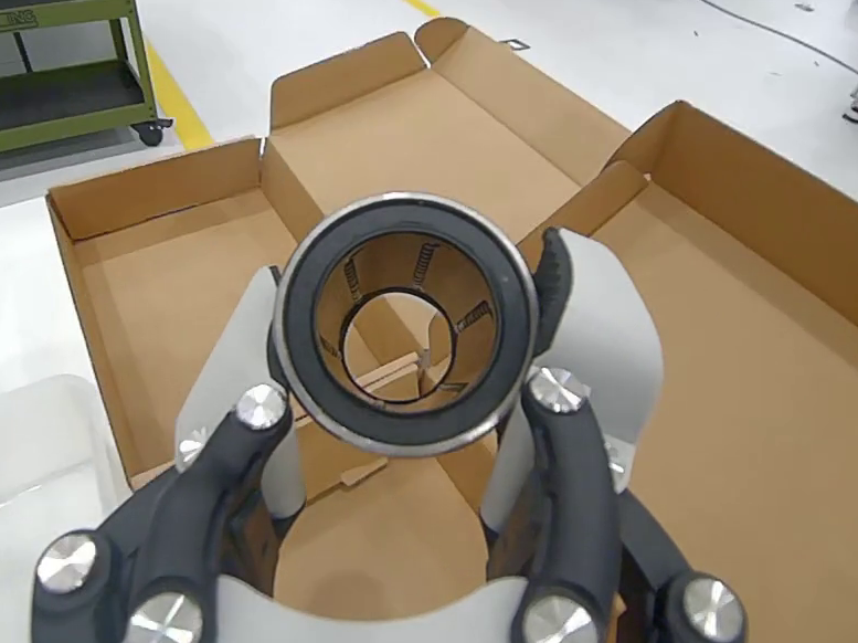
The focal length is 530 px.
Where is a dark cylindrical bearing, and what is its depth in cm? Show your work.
Position in the image: (465, 409)
Edges: (389, 454), (421, 194)
Size in the image = √((421 − 389)² + (454 − 194)²) = 262 px
Physical size ≈ 5.1 cm
Distance = focal length × physical size ÷ size in the image = 530 × 5.1 ÷ 262 = 10.3 cm
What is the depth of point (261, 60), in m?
2.022
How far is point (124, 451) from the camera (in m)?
0.341
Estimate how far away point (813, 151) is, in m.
1.925
